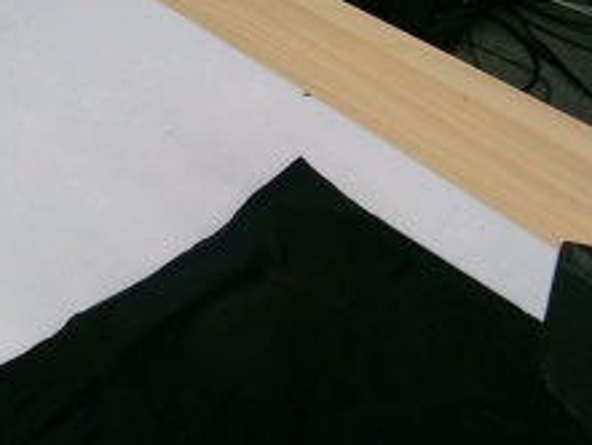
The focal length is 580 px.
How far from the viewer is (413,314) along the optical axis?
0.674 feet

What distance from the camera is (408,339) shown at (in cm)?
20.0

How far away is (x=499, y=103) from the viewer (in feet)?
1.02

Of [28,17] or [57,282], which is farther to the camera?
[28,17]

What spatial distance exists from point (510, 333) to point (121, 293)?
128mm

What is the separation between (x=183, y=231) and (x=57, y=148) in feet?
0.24

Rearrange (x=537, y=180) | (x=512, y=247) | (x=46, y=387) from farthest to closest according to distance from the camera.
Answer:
(x=537, y=180) → (x=512, y=247) → (x=46, y=387)

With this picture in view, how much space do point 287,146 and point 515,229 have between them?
0.09 m

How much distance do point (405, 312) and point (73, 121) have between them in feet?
0.54

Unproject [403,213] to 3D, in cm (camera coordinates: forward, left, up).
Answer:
(23.6, -4.0, 0.4)

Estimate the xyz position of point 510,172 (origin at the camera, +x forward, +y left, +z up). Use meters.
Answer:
(0.282, -0.095, 0.023)

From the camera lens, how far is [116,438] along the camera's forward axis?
0.16 m

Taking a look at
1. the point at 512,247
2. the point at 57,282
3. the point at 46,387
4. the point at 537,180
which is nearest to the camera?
the point at 46,387

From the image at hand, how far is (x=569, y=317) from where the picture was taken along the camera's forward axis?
92 millimetres

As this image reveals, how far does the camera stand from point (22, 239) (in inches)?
8.39

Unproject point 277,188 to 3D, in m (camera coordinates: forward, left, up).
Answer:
(0.221, 0.008, 0.013)

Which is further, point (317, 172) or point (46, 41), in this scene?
point (46, 41)

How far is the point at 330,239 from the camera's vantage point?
216 mm

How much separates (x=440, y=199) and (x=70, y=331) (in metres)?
0.15

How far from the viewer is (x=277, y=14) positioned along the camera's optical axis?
34.5cm

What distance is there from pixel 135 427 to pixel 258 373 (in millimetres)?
41

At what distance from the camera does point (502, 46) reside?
1427 millimetres

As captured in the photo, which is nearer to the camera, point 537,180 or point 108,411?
point 108,411
